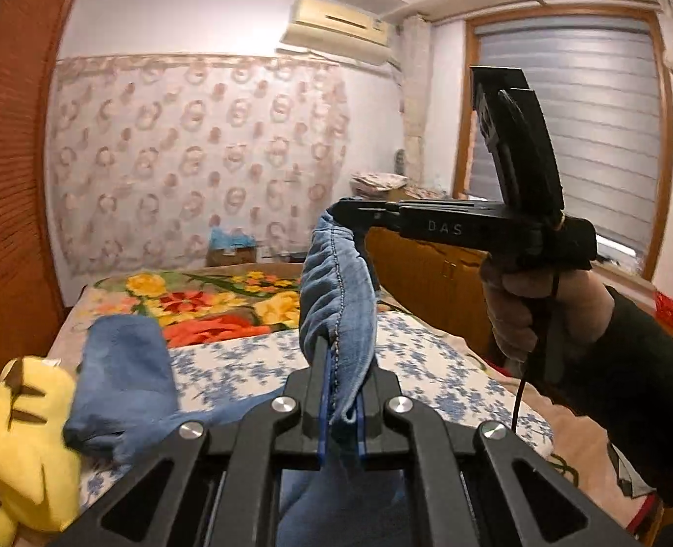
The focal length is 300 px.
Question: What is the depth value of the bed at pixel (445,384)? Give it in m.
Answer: 0.49 m.

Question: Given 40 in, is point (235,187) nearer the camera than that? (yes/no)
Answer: No.

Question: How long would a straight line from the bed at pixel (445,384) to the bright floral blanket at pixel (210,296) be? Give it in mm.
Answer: 1069 mm.

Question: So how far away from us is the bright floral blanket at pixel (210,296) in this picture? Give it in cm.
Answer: 125 cm.

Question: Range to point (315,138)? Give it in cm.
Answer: 211 cm.

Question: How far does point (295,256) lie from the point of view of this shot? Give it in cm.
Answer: 234 cm.

